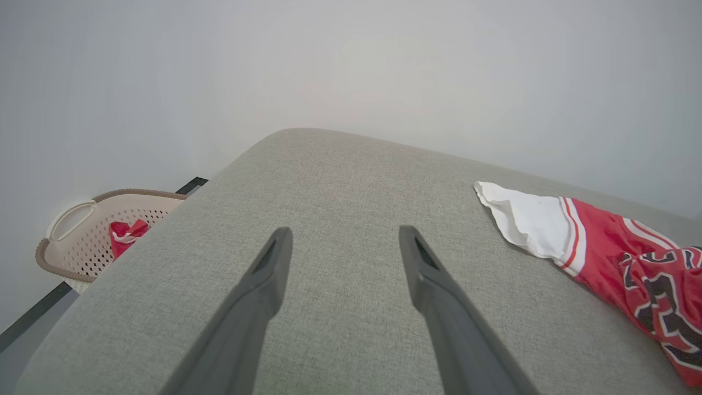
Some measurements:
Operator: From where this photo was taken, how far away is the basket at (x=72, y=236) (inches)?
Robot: 20.2in.
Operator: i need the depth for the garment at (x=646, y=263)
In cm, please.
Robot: 22.3cm.
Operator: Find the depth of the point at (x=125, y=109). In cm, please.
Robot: 58.5cm.
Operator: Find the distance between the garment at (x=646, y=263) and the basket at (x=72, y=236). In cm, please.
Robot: 86.6cm.
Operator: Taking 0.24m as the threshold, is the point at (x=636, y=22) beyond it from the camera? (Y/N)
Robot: Y.
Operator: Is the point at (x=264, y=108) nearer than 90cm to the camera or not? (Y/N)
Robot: Y.
